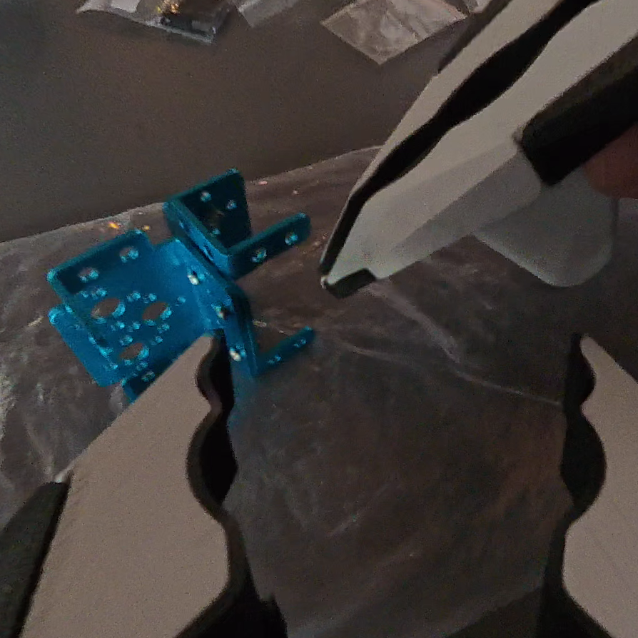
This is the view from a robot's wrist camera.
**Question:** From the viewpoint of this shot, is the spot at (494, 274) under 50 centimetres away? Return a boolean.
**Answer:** True

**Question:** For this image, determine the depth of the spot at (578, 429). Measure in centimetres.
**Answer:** 9.7 centimetres

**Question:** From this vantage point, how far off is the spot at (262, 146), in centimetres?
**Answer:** 24.6 centimetres

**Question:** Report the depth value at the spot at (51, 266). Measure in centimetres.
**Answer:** 21.5 centimetres

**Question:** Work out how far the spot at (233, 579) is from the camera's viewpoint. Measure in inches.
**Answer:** 2.8 inches

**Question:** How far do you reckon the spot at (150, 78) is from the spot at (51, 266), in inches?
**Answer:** 3.9 inches

